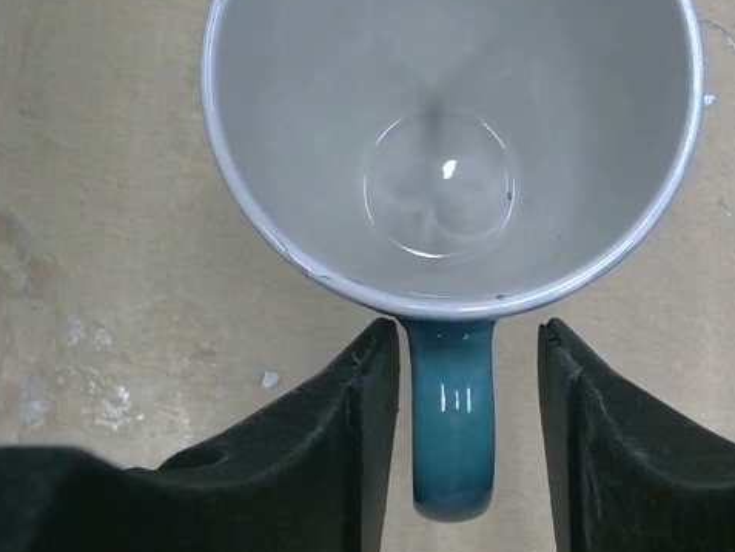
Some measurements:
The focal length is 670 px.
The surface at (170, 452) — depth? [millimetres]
209mm

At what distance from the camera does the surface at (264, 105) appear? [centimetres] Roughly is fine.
12cm

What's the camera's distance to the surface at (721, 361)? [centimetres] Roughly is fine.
20cm

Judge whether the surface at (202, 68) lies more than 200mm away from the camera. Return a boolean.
false

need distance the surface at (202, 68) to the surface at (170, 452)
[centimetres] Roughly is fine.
13cm

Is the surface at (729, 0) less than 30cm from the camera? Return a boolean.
true

